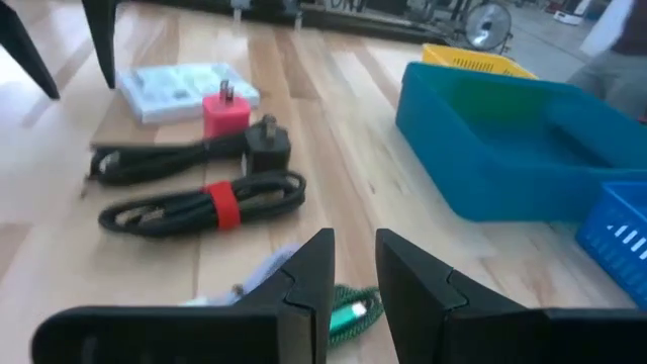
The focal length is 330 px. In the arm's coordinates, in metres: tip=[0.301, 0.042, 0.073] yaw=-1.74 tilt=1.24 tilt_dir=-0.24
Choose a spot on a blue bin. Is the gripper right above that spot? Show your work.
Blue bin: pixel (520, 142)
Spot straight below the gripper: (304, 358)
Offset right in the image ≈ 0.265 m
Offset up in the image ≈ 0.287 m
Image right, in the arm's axes = (cos(yaw), sin(yaw)) = (cos(-1.74), sin(-1.74)) = (-0.168, -0.986)
Image up, in the arm's axes = (-sin(yaw), cos(yaw)) = (0.986, -0.168)
Move = offset right × image right + offset up × image up = 0.265 × (-0.168, -0.986) + 0.287 × (0.986, -0.168) = (0.238, -0.310) m
Target = tip + move = (0.301, 0.042) + (0.238, -0.310) = (0.539, -0.268) m
Length of the move = √(0.238² + (-0.310)²) = 0.391 m
Lined up (within 0.02 m)? 0.391 ≥ 0.02, so no
